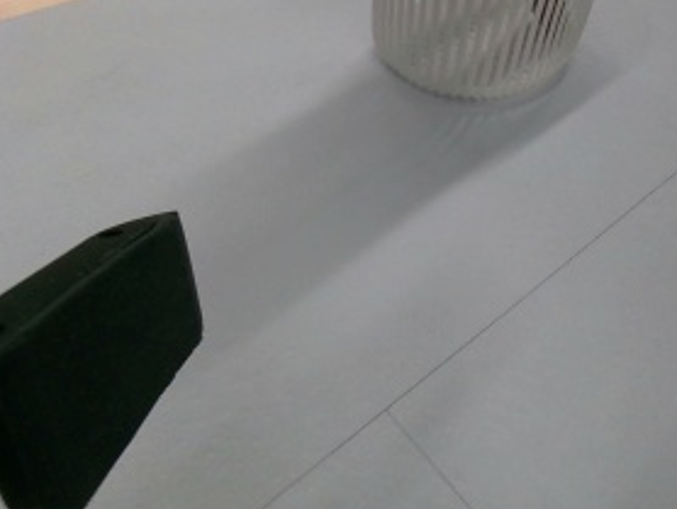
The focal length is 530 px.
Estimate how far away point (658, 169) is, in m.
0.275
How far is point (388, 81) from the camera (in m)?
0.289
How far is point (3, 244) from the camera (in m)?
0.208
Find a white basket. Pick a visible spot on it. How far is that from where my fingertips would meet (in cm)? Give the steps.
Where the fingertips would meet: pixel (442, 257), depth ≈ 10.8 cm
White basket: pixel (478, 42), depth ≈ 25.4 cm
Ahead = object depth − fingertip depth = 25.4 − 10.8 = 14.6 cm
Right of the fingertips ≈ 2.4 cm
Down from the fingertips ≈ -11.0 cm
Total distance = √(ahead² + right² + down²) = √(14.6² + 2.4² + (-11.0)²) = 18.4 cm
